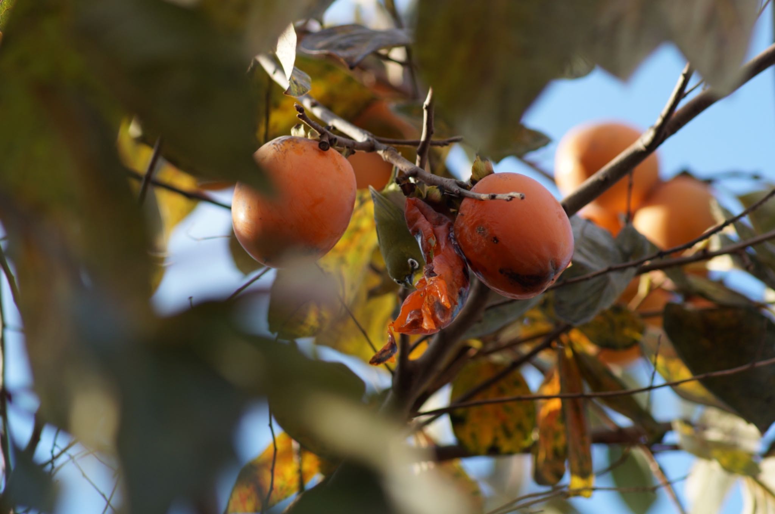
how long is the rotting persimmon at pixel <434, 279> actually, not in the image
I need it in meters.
Approx. 0.078 m.
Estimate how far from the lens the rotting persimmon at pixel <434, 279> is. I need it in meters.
Approx. 0.542 m.
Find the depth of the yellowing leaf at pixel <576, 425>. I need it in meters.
Approx. 0.814 m.
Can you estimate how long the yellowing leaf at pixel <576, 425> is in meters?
Approx. 0.113 m.
